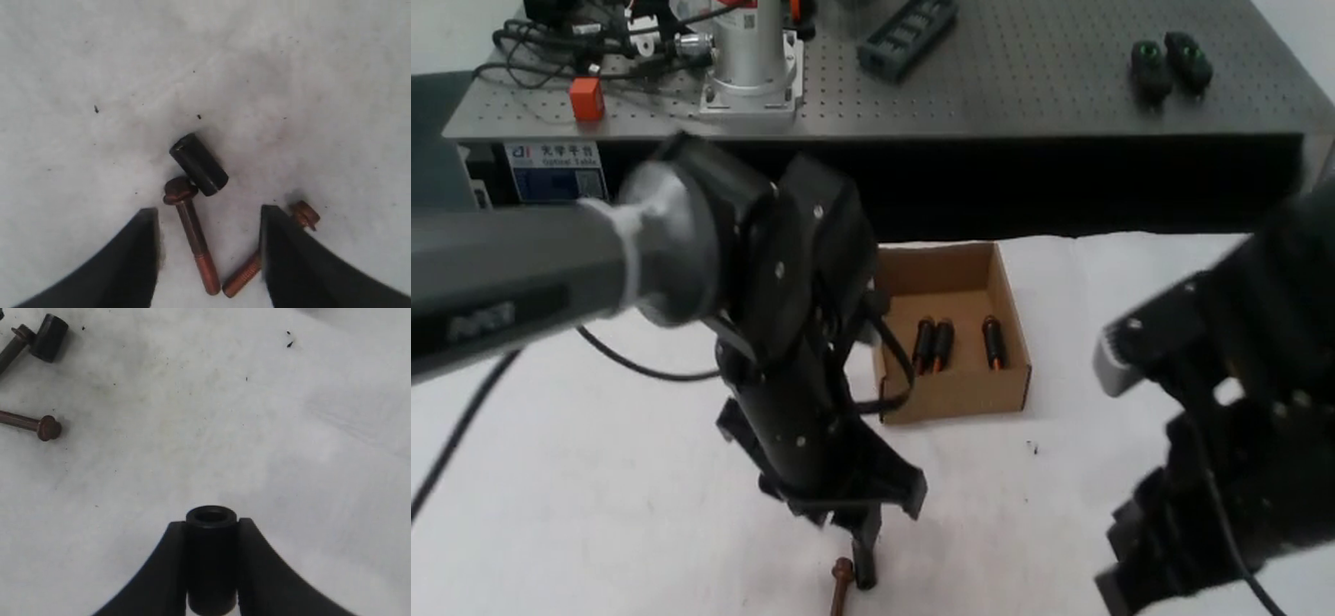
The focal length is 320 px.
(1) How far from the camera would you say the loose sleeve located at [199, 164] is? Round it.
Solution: Roughly 17 cm
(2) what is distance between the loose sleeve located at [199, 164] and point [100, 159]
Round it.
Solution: Roughly 6 cm
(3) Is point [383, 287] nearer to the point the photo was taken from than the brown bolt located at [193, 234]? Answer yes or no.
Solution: Yes
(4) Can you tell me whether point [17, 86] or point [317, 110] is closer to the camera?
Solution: Point [17, 86]
